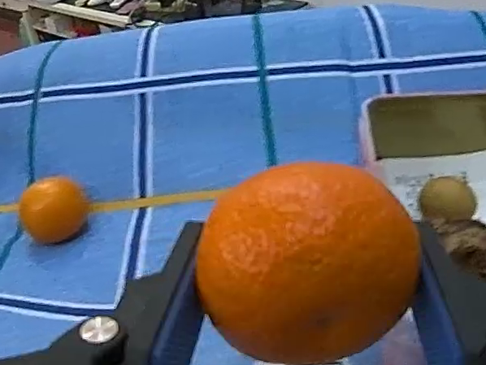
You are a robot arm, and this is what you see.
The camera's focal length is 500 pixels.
Pushing the blue checked cloth located at [170, 112] to the small orange located at [305, 255] moves it, in depth from the camera, closer
If the robot picked up the small orange located at [305, 255], it would carry it to the blue checked cloth located at [170, 112] by moving it to the left in the frame.
The vertical direction in the picture that takes the small orange located at [305, 255] to the blue checked cloth located at [170, 112] is up.
